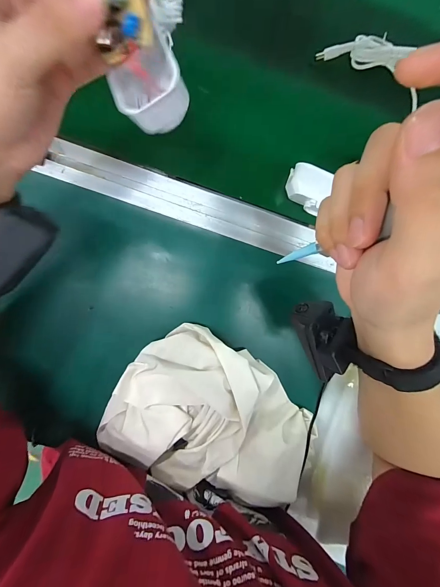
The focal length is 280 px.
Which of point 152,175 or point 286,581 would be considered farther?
point 152,175

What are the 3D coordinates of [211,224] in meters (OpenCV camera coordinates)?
(-0.009, -0.077, 0.309)

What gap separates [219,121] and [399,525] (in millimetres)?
419

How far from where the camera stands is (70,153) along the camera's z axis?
29.4 centimetres

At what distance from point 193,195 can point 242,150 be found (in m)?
0.083

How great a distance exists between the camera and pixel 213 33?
0.279 metres

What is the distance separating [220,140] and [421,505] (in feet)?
1.309

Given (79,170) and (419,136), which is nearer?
(419,136)

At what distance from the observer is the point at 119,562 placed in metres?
0.185

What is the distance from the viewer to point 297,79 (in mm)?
294

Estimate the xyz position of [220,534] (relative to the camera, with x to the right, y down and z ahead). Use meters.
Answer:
(0.001, 0.201, 0.231)

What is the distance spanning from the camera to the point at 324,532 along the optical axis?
1.026 feet

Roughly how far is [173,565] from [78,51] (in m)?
0.317

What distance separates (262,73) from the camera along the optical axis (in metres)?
0.296

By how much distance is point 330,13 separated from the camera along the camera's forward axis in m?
0.293

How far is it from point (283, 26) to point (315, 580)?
1.661ft

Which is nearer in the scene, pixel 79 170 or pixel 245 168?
pixel 79 170

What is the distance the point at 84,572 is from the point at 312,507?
25.6 centimetres

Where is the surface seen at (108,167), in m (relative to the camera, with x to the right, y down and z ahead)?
(-0.121, -0.136, 0.299)

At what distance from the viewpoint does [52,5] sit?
127mm

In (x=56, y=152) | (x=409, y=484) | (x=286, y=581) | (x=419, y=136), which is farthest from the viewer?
(x=56, y=152)

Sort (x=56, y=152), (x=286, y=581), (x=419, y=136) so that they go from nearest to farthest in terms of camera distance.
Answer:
(x=419, y=136), (x=286, y=581), (x=56, y=152)

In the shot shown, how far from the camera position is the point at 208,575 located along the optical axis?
206 mm
